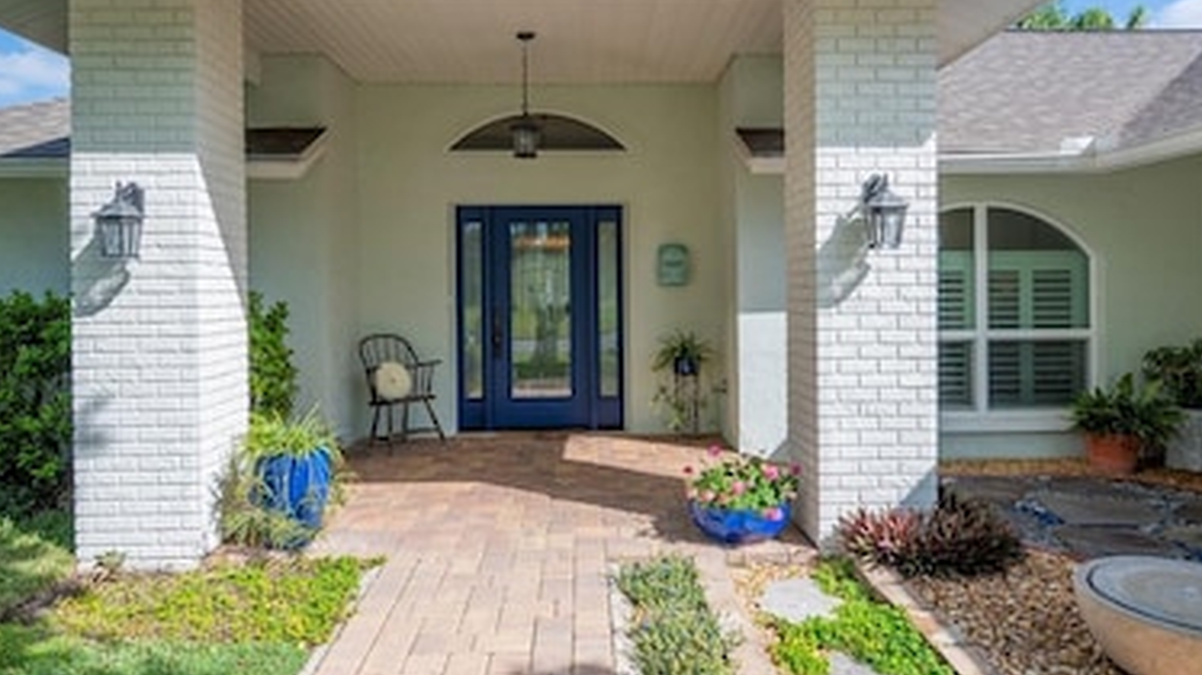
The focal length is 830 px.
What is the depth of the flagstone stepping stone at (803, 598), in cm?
405.1
